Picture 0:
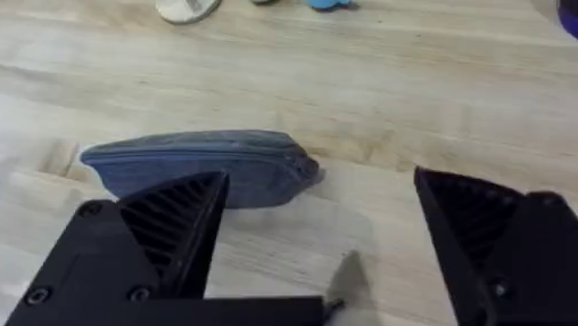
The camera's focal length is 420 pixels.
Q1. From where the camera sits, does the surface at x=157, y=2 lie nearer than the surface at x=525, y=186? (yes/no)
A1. no

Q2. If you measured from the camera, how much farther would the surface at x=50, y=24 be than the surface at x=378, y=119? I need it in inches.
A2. 7.9 in

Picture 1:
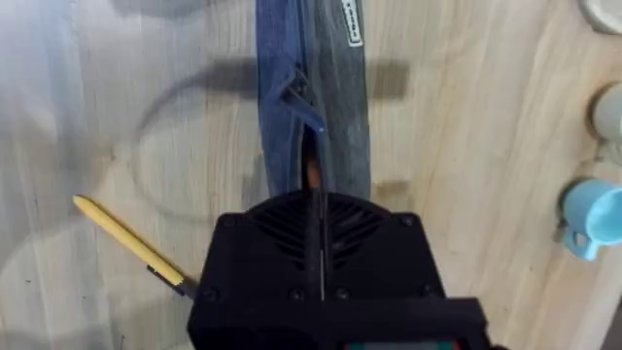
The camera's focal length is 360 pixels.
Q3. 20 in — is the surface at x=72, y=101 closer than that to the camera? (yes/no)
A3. yes

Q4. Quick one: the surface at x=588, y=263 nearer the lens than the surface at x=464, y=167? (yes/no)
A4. no

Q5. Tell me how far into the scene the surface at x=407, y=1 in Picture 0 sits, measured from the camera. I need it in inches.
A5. 20.1 in

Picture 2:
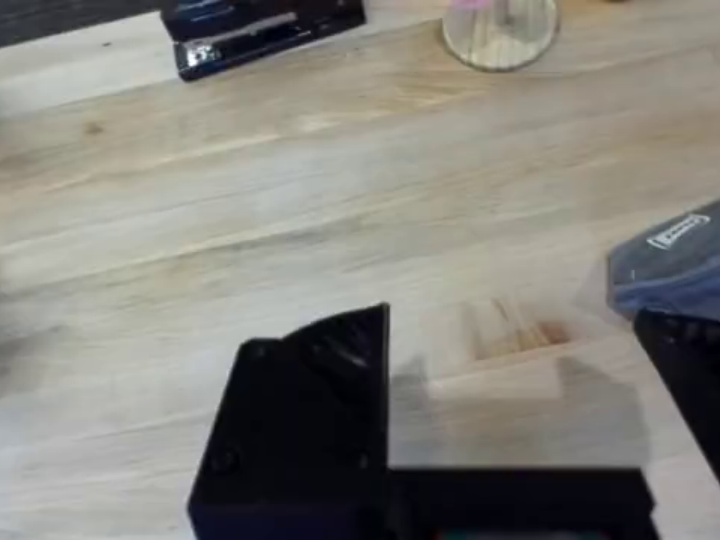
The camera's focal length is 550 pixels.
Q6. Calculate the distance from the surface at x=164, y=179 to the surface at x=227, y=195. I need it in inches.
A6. 2.5 in

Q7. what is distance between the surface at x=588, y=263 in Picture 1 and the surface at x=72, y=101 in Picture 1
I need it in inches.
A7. 20.3 in

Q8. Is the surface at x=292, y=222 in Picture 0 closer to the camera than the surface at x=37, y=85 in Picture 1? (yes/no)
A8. no

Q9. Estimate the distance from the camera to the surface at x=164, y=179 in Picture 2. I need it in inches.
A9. 20.0 in

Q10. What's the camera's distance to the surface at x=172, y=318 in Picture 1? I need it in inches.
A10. 13.5 in

